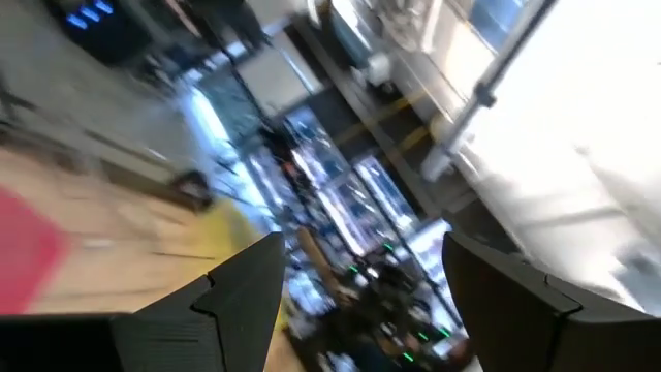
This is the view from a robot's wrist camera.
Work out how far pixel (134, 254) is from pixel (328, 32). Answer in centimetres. Approx. 529 centimeters.
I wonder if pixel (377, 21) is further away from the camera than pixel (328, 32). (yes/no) No.
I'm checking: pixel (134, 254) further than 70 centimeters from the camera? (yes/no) No.
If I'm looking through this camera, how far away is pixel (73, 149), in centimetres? Approx. 41 centimeters.
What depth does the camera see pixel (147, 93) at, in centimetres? Approx. 358 centimeters.
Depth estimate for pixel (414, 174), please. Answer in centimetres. Approx. 466 centimeters.
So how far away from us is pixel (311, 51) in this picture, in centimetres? Approx. 504 centimeters.
